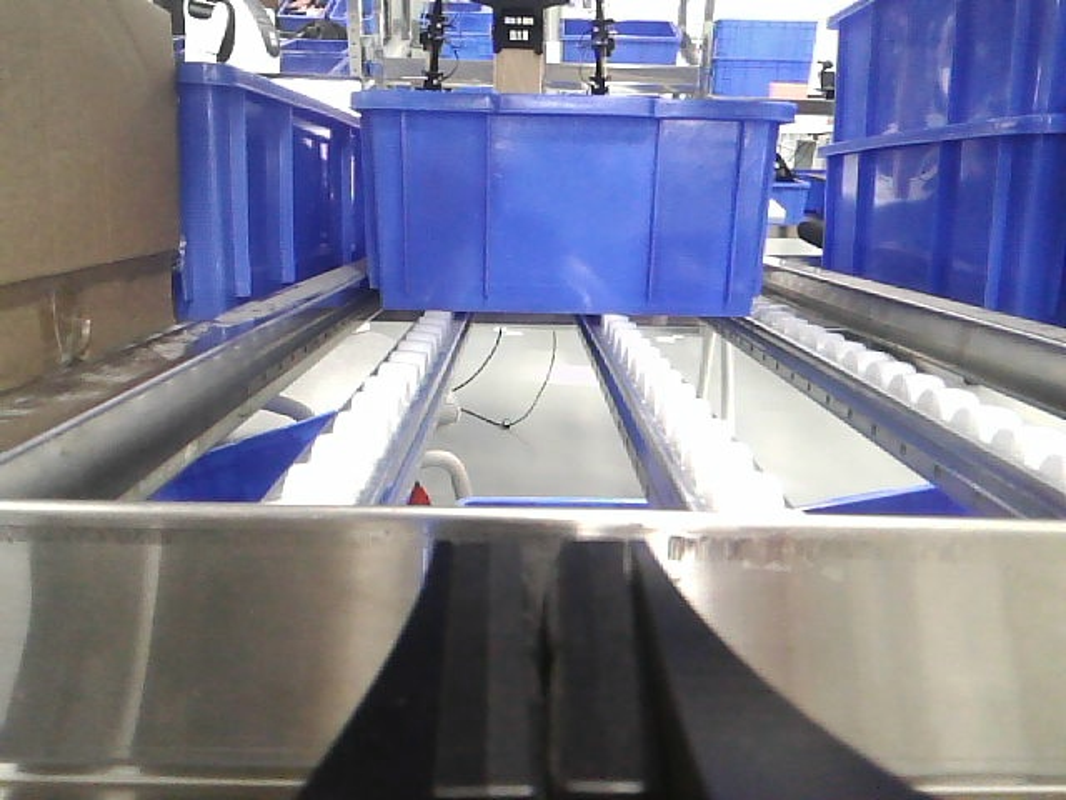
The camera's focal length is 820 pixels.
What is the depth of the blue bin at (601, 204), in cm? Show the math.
True size ≈ 32.6 cm
Endpoints: (371, 199), (765, 209)
Size in pixels = √((765 − 371)² + (209 − 199)²) = 394 px
Depth = focal length × true size / size in pixels = 820 × 32.6 / 394 = 67.8 cm
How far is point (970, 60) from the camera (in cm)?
71.1
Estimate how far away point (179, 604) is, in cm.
20.1
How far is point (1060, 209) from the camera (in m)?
0.625
